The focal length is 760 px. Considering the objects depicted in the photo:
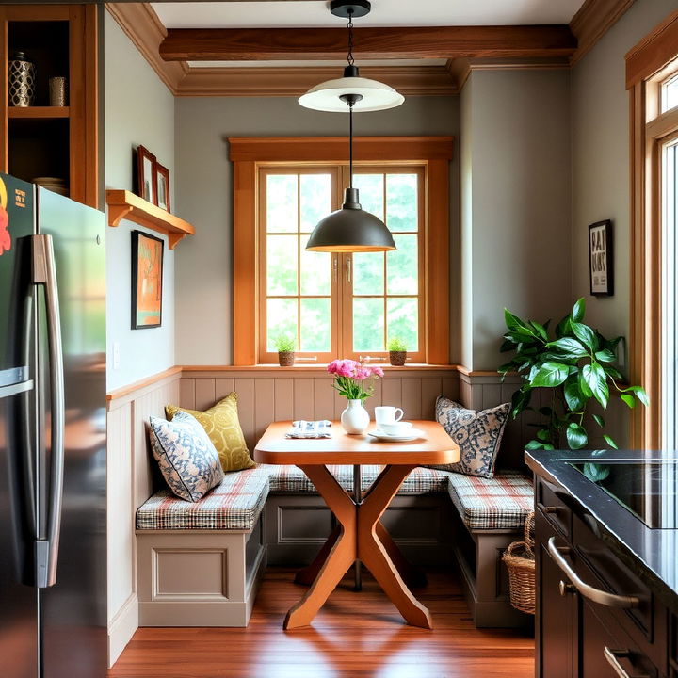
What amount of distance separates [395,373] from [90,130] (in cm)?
226

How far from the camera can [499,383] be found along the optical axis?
4.17m

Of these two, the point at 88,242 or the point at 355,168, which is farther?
the point at 355,168

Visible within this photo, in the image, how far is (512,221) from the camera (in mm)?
4168

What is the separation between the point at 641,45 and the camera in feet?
9.98

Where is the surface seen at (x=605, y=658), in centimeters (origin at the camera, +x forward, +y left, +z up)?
(147, -52, -62)

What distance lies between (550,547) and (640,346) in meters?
1.60

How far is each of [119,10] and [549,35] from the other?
6.97 feet

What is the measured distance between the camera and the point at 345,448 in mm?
3328

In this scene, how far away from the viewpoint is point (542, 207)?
4.16 meters

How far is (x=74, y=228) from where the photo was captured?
2287 millimetres

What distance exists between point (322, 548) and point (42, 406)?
7.66 feet

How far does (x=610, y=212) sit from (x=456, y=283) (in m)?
1.24

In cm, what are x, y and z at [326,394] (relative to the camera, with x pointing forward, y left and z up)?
(455, 8, -33)

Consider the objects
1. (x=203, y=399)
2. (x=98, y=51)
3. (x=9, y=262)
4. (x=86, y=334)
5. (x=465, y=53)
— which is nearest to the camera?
(x=9, y=262)

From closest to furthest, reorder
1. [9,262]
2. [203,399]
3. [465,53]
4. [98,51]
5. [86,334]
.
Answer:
[9,262] < [86,334] < [98,51] < [465,53] < [203,399]

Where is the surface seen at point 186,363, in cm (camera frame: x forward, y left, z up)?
(462, 93, -15)

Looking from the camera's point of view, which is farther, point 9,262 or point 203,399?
point 203,399

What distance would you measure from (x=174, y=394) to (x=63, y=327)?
2.28 meters

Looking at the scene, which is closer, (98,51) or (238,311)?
(98,51)

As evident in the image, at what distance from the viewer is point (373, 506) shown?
137 inches

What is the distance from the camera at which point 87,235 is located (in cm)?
240

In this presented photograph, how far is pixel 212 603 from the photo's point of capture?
3455mm
